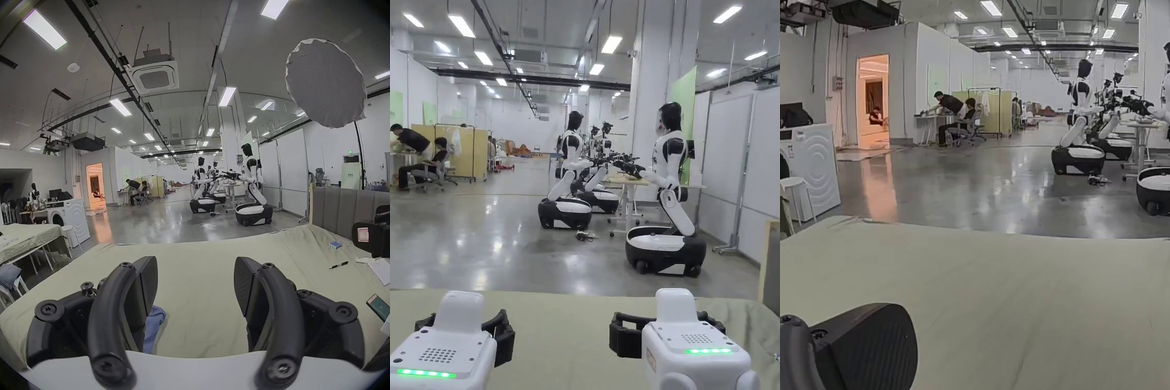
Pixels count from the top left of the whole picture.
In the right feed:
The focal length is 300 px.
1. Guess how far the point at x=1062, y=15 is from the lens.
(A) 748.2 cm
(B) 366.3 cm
(A) 748.2 cm
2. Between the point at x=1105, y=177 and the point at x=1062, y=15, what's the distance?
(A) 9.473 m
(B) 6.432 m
(B) 6.432 m
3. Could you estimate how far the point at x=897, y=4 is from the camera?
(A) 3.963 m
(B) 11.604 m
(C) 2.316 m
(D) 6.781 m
(D) 6.781 m
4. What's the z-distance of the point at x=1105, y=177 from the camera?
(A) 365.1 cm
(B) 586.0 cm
(A) 365.1 cm
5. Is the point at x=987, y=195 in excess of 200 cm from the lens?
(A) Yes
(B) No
(A) Yes
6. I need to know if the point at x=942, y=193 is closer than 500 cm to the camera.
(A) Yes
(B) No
(A) Yes
